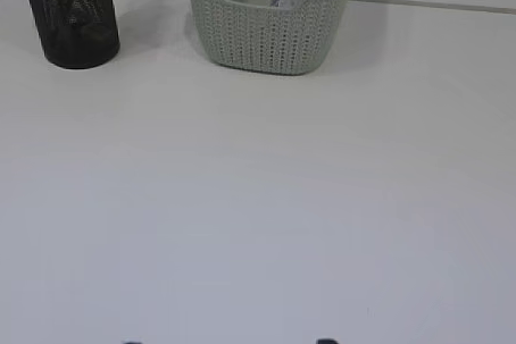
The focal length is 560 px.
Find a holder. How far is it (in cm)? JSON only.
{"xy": [75, 25], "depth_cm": 55.1}
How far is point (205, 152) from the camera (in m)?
0.492
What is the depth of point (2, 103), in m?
0.534
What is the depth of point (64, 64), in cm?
58.1
